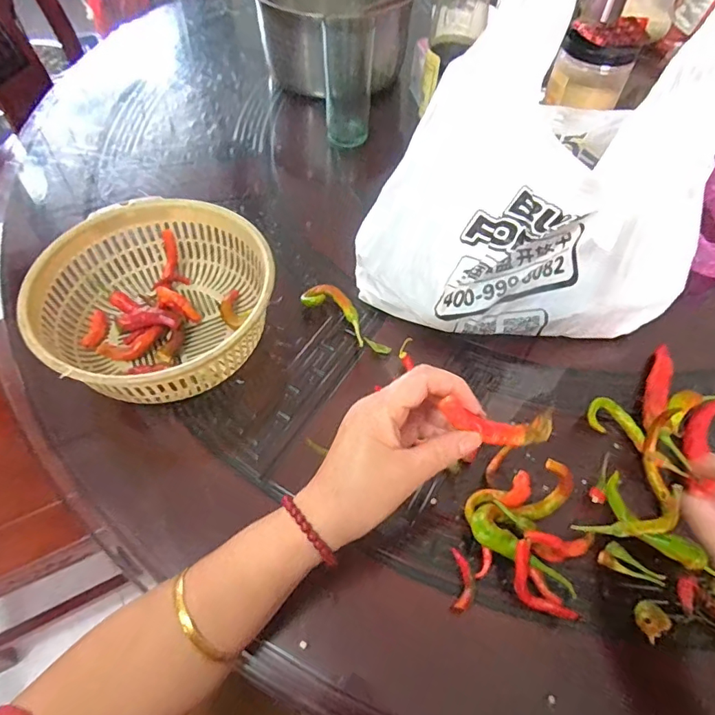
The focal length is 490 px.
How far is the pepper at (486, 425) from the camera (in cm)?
29.9
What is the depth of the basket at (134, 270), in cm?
43.0
